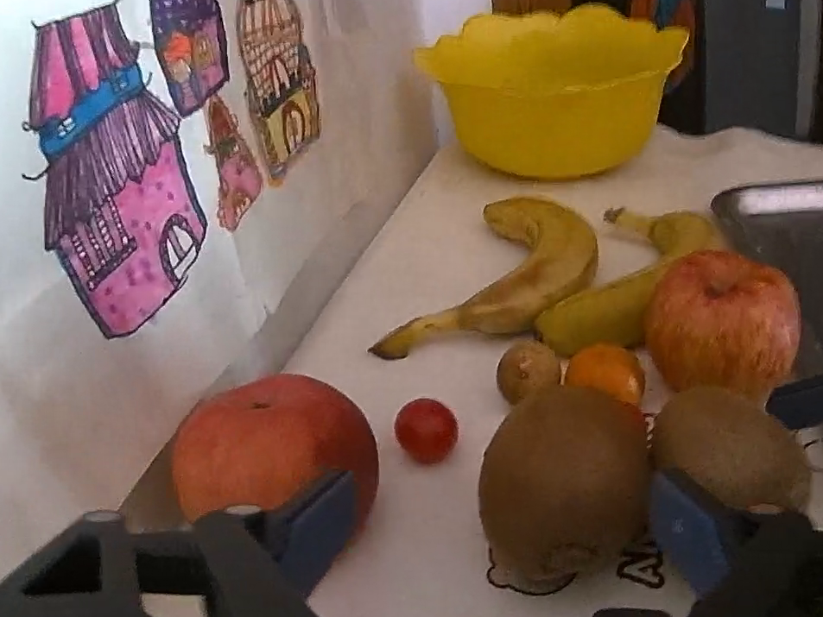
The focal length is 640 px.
Hit the red apple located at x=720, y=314 sideways toward the farthest side edge of the frame. Which way is that, right or left? -> Left.
A tray lid slides in from the camera's right side. Which is hidden last: the red apple or the cherry tomato located at x=427, y=427? -> The cherry tomato.
Would the test x < width / 2 evaluate to true for the yellow bowl located at x=547, y=97? -> No.
Which side of the frame, left or right, would you cut away to lose the cherry tomato located at x=427, y=427 while keeping the brownish round fruit located at x=566, y=470? -> Left.
